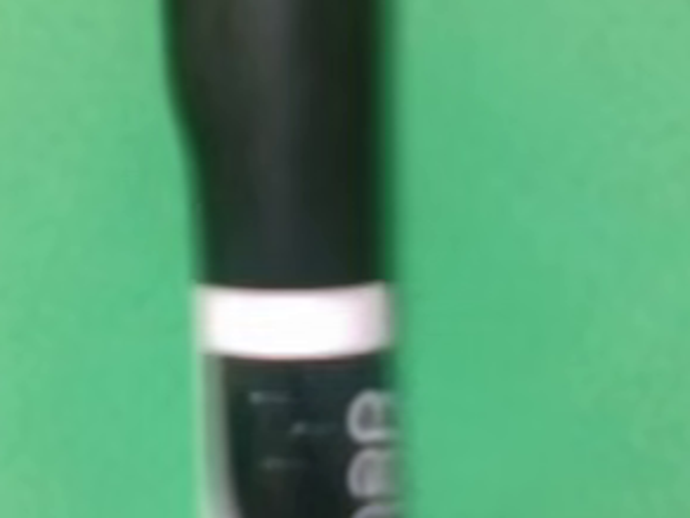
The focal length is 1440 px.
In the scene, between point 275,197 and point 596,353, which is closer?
point 275,197

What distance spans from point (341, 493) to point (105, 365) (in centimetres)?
2.6

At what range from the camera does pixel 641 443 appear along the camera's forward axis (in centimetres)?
12.7

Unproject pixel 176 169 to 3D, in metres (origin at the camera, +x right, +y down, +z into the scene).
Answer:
(-0.014, -0.007, 0.120)

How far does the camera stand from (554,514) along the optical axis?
0.13m

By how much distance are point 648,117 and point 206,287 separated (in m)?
0.04

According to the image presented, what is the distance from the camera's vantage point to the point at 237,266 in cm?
10.7

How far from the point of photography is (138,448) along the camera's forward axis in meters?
0.12

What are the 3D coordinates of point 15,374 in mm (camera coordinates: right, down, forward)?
(-28, 10, 120)

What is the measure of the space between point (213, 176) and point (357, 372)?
18 mm

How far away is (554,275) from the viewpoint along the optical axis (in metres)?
0.12

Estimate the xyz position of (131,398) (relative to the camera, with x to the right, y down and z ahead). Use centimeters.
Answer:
(-1.8, 1.2, 12.1)

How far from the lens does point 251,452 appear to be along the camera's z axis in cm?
10.7

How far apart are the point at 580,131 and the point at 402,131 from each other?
15 millimetres

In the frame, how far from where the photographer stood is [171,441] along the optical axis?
4.80 inches

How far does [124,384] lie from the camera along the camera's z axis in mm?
121

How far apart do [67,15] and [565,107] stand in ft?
0.14

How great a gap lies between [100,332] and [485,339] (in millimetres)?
33

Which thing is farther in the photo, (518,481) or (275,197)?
(518,481)

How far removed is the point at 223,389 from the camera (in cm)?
10.9
